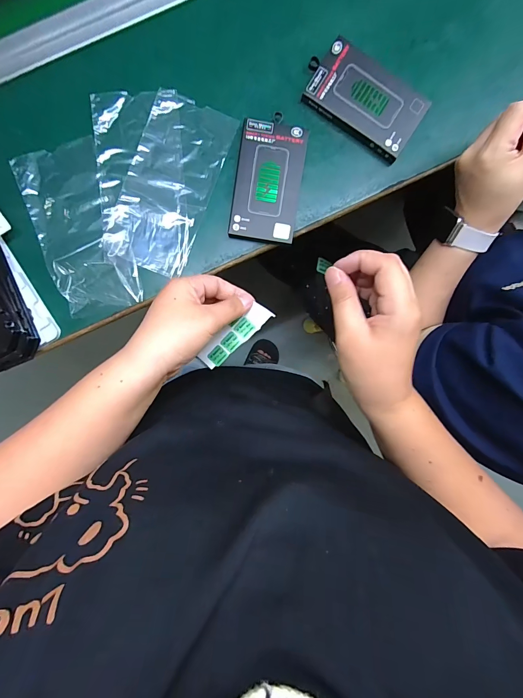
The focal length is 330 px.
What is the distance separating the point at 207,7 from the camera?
0.39 m

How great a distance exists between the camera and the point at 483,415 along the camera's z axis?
30.7 centimetres

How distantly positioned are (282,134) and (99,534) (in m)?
0.42

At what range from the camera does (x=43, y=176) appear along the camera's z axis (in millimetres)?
386

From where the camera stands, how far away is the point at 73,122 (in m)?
0.38

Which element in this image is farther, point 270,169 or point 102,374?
point 270,169

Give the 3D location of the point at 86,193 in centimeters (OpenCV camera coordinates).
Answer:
(-21.0, -18.6, 39.0)

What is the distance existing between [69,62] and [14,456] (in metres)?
0.44

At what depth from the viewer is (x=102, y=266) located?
0.39 metres

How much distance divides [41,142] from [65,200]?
2.78 inches

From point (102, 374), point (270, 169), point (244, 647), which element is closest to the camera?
point (244, 647)

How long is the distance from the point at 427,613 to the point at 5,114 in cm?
58.4

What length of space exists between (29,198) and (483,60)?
57.0 centimetres

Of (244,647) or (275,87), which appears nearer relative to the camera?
(244,647)

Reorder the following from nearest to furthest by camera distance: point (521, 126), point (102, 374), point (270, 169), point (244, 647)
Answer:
point (244, 647), point (102, 374), point (521, 126), point (270, 169)

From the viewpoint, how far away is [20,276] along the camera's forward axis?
15.33 inches

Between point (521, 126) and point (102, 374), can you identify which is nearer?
point (102, 374)

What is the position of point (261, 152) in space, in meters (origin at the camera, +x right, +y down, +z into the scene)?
(0.000, -0.229, 0.379)

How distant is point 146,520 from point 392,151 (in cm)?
44.4

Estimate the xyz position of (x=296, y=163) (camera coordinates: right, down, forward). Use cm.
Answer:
(4.1, -21.9, 38.4)

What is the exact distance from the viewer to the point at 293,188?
1.267 ft

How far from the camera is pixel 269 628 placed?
0.448 ft

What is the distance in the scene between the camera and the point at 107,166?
0.39m
